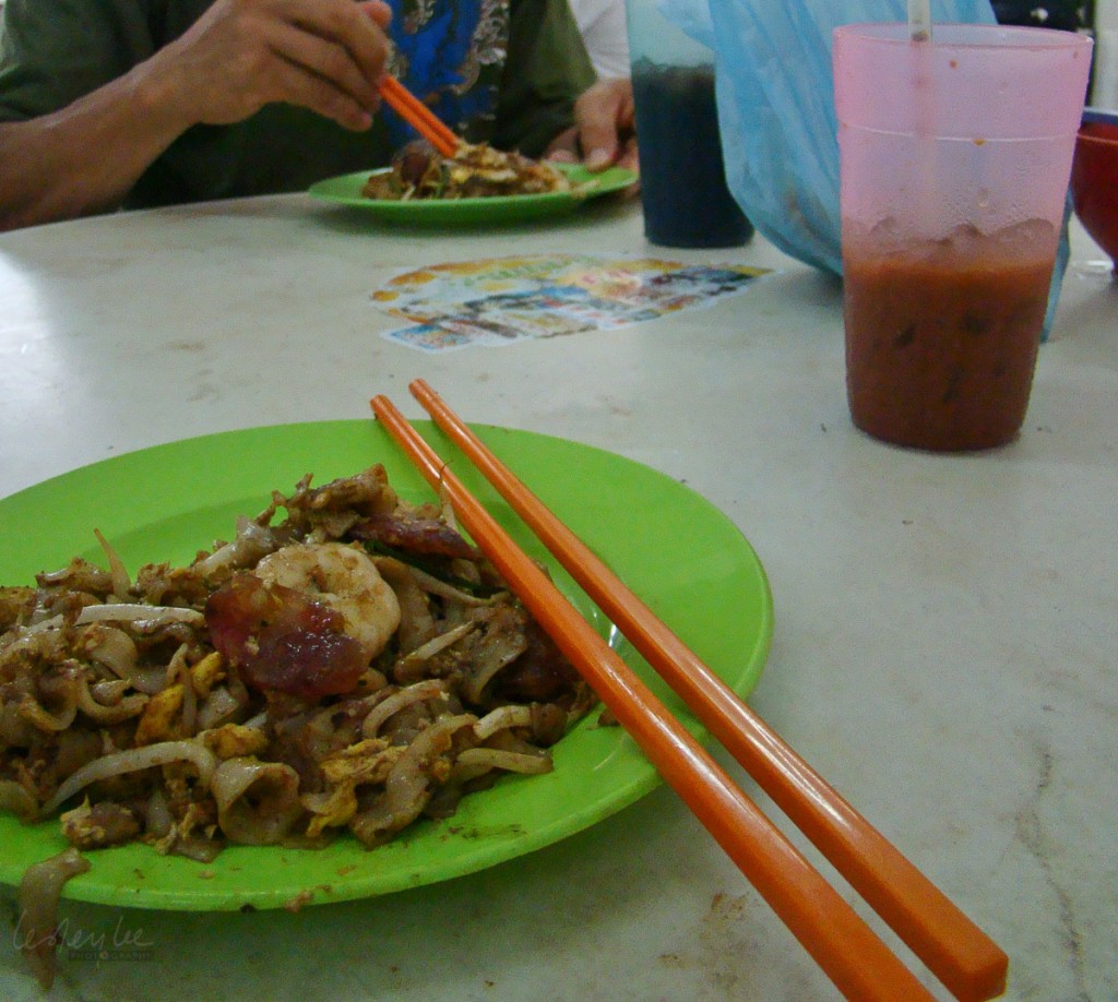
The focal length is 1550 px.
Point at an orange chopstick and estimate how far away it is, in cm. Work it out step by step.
Location: (418, 116)
Endpoints: (380, 79), (455, 151)
Apparent size = sqrt((455 - 380)**2 + (151 - 79)**2) = 104 px
Real size ~ 6.8 cm
Distance = focal length * real size / apparent size = 1550 * 6.8 / 104 = 101.3 cm
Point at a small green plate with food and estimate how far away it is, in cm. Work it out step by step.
Location: (475, 206)
Endpoints: (314, 197), (637, 179)
Apparent size = sqrt((637 - 314)**2 + (197 - 179)**2) = 324 px
Real size ~ 19.9 cm
Distance = focal length * real size / apparent size = 1550 * 19.9 / 324 = 95.2 cm
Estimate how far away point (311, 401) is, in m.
0.712
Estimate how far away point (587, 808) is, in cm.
48.6
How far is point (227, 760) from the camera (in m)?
0.514
